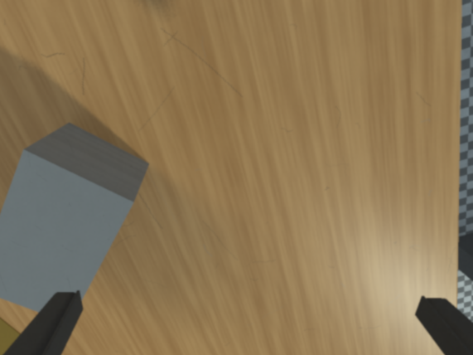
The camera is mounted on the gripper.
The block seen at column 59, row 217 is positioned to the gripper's left.
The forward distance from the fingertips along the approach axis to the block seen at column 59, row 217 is 3 cm.
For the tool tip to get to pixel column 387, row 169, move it 7 cm to the right, 1 cm up and 7 cm forward.
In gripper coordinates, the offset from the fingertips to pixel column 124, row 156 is 4 cm to the left, 2 cm up and 6 cm forward.
